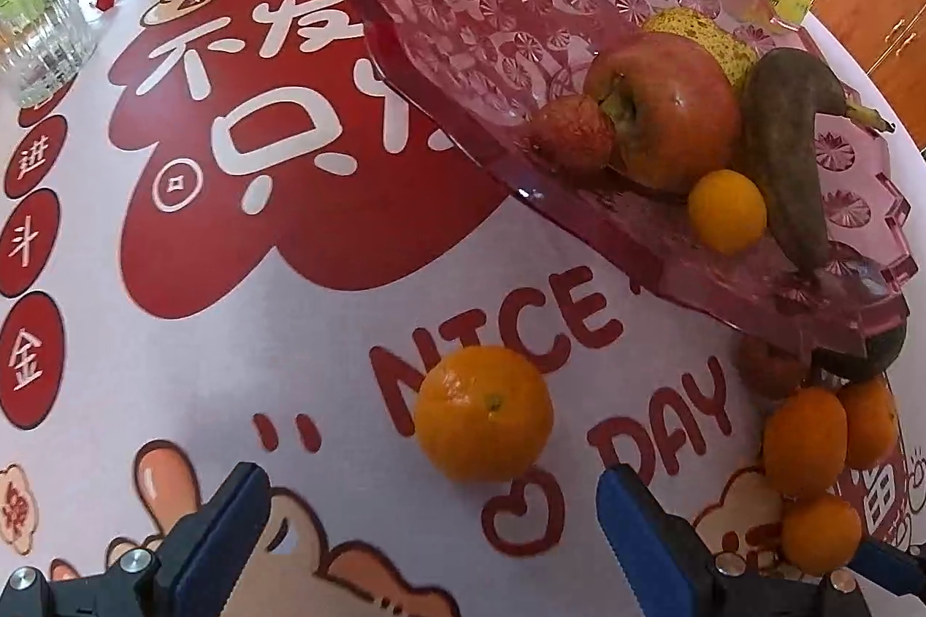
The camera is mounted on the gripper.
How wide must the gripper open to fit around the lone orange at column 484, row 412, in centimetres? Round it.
My estimate is 4 cm.
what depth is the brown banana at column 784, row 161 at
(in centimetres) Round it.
Its depth is about 11 cm.
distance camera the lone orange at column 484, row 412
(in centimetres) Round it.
Close to 12 cm.
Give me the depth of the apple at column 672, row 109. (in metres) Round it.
Roughly 0.12 m.
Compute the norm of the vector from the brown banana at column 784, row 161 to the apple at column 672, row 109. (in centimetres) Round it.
Estimated: 5 cm.
